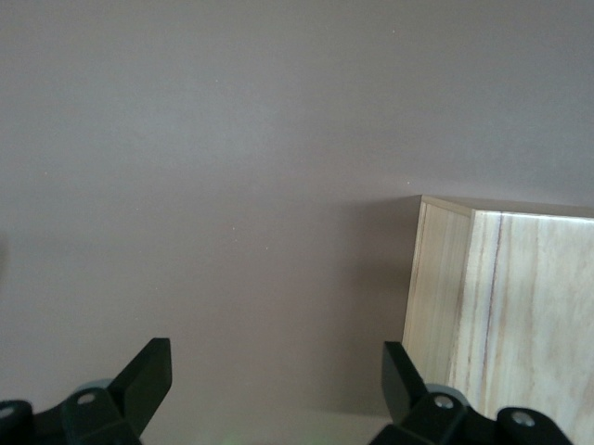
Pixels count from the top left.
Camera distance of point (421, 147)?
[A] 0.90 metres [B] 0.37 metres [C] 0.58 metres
C
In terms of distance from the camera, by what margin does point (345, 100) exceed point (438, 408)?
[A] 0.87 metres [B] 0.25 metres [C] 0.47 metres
C
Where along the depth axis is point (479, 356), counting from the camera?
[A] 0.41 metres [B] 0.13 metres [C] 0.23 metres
A
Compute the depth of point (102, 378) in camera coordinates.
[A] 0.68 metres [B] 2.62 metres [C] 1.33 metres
A
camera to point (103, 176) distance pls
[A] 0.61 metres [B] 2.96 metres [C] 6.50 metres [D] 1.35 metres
A
